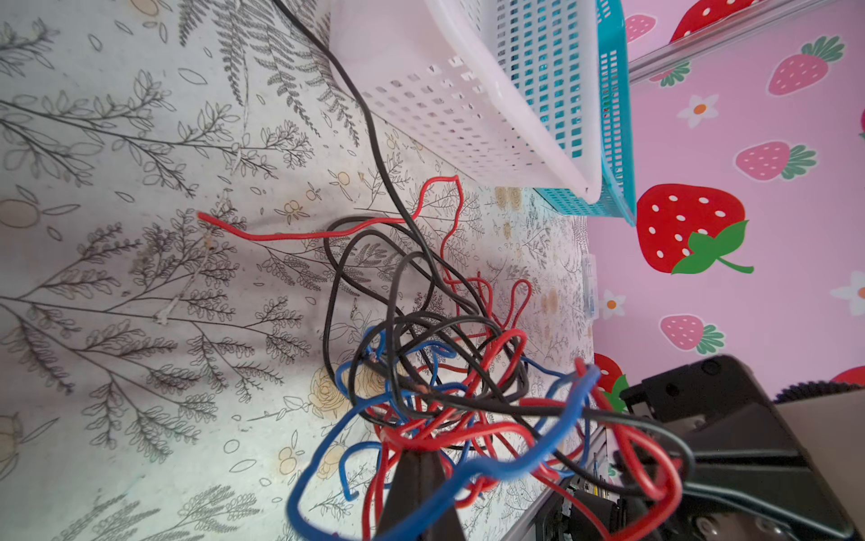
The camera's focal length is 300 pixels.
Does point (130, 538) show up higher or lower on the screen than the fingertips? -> In the picture, point (130, 538) appears lower than the fingertips.
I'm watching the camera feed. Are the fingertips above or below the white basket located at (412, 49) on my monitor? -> In the image, the fingertips are below the white basket located at (412, 49).
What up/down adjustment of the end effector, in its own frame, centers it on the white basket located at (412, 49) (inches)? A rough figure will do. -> It's 5 inches up in the gripper's frame.
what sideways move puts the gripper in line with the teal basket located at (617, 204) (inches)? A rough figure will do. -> 10 inches right.
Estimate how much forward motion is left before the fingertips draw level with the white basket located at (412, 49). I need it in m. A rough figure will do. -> About 0.10 meters along the axis.
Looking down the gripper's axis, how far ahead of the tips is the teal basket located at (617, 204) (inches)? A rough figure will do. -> 12 inches more.
